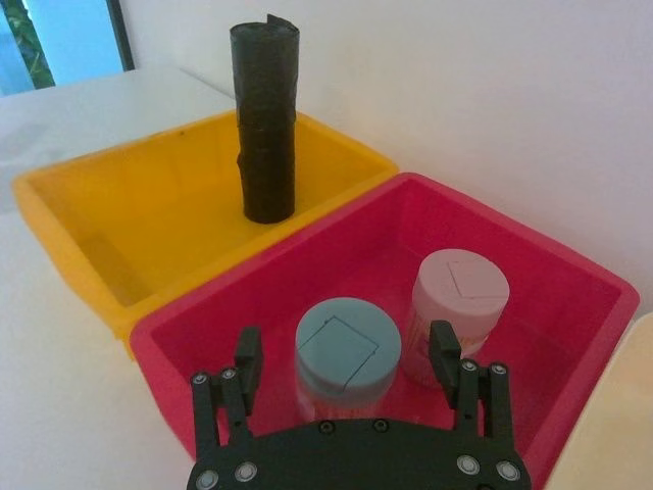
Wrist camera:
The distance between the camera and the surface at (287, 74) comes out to 0.272 meters.
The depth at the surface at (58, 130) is 0.475 meters.
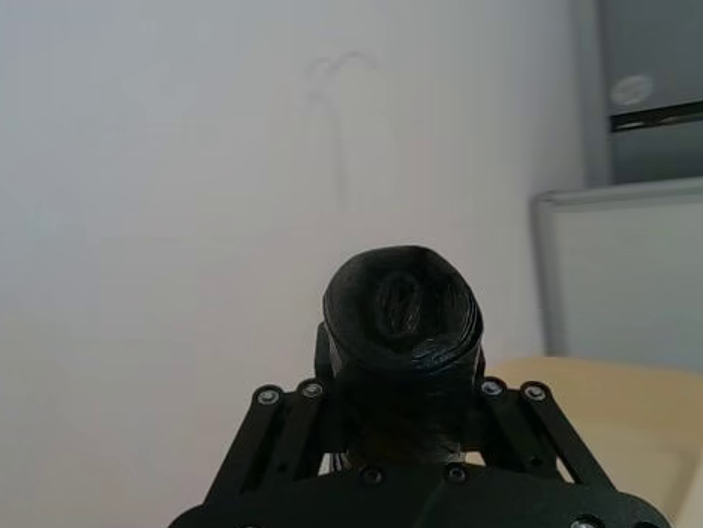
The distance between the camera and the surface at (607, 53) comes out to 1.076 meters.
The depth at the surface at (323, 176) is 0.507 meters.
